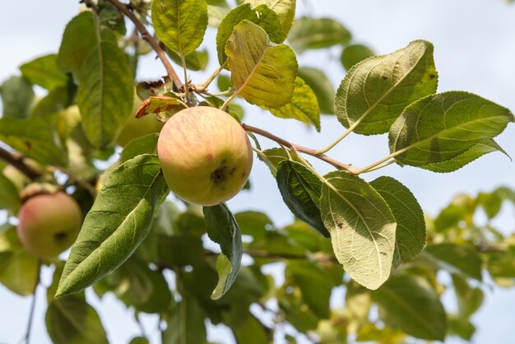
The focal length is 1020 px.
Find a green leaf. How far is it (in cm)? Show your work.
Position in the image: (114, 223)
Endpoints: (65, 294), (155, 155)
Apparent size = √((155 − 65)² + (294 − 155)²) = 166 px
True size ≈ 9.5 cm
Depth = focal length × true size ÷ apparent size = 1020 × 9.5 ÷ 166 = 58.4 cm
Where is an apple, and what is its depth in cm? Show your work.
Position in the image: (204, 155)
Endpoints: (182, 110), (226, 200)
Apparent size = √((226 − 182)² + (200 − 110)²) = 100 px
True size ≈ 5.7 cm
Depth = focal length × true size ÷ apparent size = 1020 × 5.7 ÷ 100 = 58.1 cm
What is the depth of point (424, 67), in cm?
59.8
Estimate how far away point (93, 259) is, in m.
0.571
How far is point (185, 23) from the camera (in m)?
0.645
